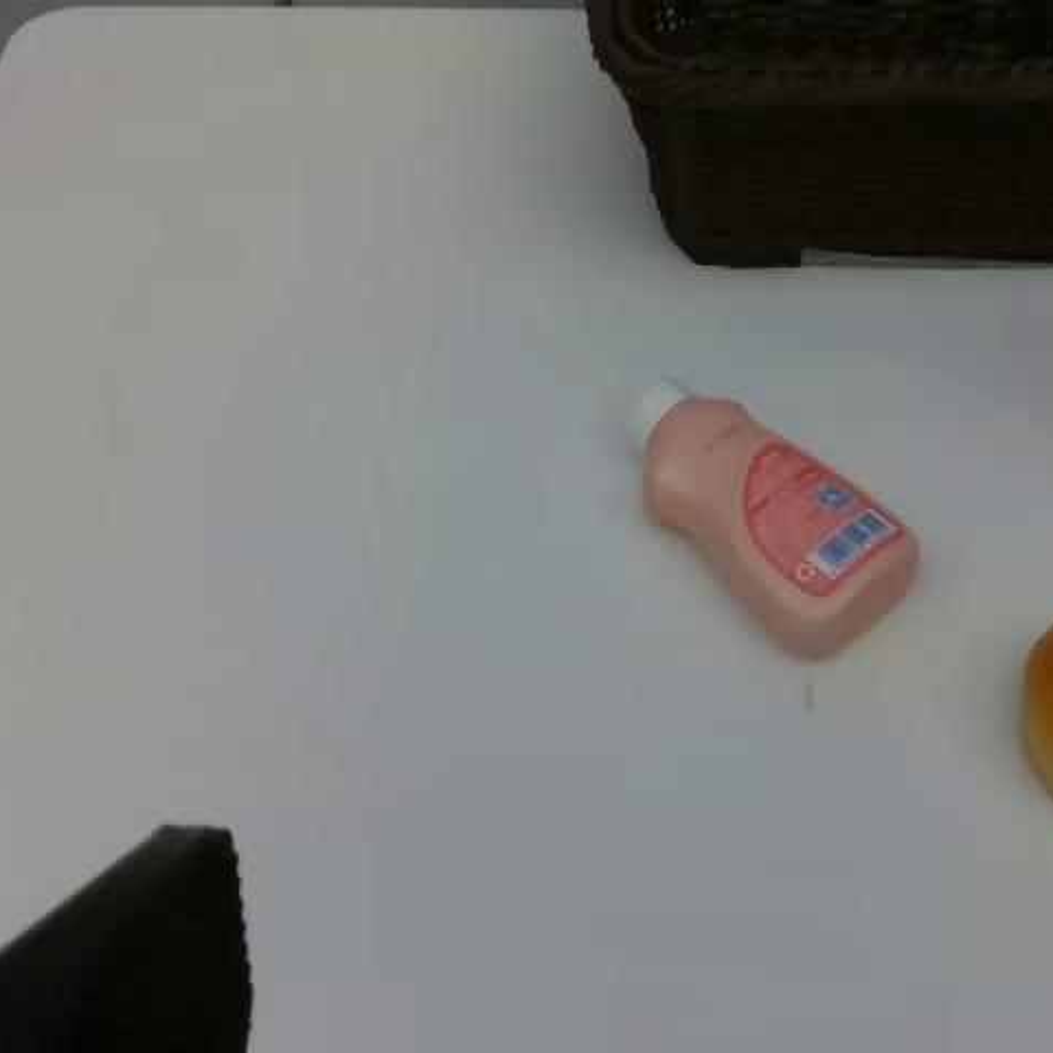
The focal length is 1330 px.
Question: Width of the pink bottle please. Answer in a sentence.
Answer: The physical width of the pink bottle comes out to 4.6 cm.

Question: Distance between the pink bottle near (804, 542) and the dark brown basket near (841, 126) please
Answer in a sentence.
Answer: Measured point to point, the pink bottle near (804, 542) and the dark brown basket near (841, 126) are 15.5 cm apart.

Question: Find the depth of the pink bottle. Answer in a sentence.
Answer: The pink bottle appears at a camera distance of 41.0 cm.

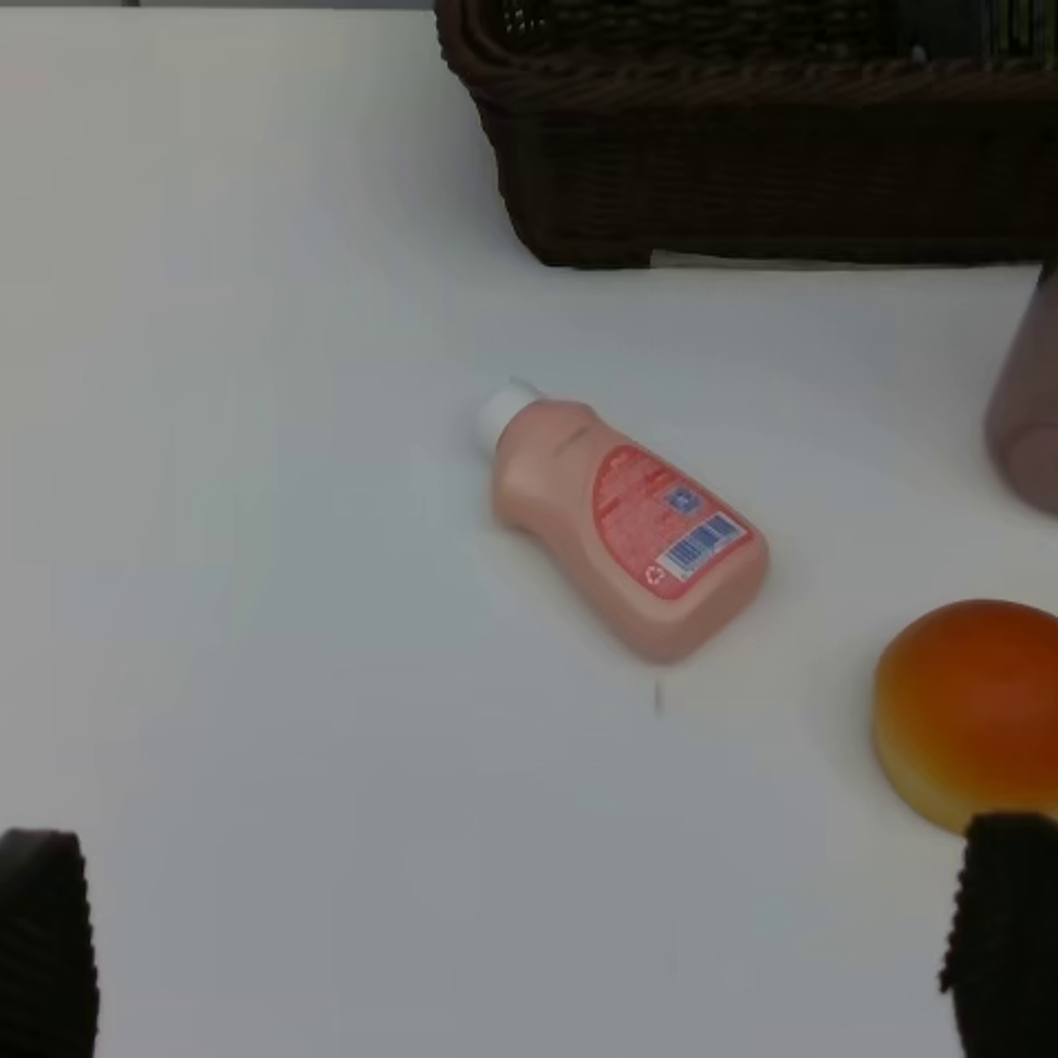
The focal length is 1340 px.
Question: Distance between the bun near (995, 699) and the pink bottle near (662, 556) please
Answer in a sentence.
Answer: Measured point to point, the bun near (995, 699) and the pink bottle near (662, 556) are 10.1 cm apart.

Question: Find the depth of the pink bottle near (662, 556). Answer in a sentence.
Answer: The pink bottle near (662, 556) appears at a camera distance of 40.8 cm.

